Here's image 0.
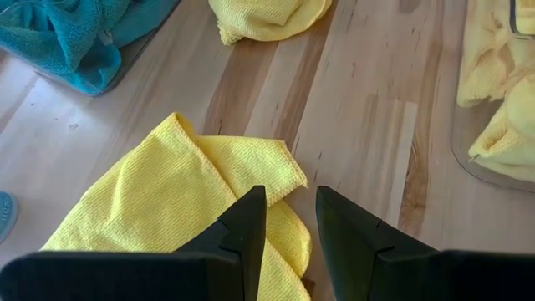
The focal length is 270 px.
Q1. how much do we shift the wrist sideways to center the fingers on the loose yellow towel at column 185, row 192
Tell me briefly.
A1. Should be 7.2 centimetres left.

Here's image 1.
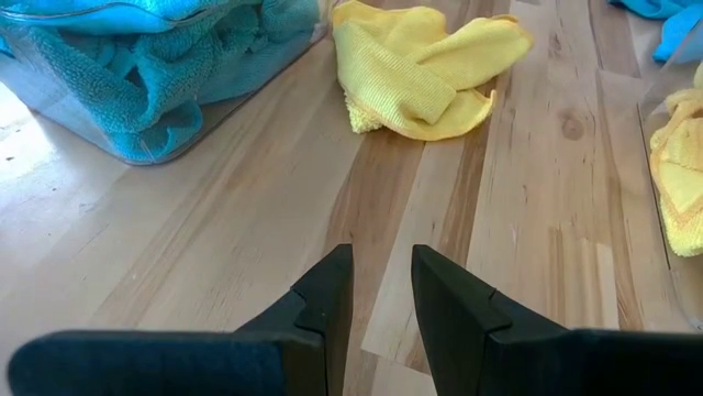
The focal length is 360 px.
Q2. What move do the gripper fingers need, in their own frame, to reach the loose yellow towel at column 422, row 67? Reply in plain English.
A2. 3.9 centimetres right, 5.9 centimetres up and 18.3 centimetres forward in the hand's frame.

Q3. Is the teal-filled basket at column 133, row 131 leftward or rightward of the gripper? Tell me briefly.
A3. I'm going with left.

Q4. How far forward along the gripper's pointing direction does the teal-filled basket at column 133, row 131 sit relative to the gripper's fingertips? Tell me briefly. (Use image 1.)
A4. Around 11.1 centimetres to go.

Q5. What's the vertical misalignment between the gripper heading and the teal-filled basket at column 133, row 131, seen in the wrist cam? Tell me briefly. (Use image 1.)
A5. About 2.4 centimetres up.

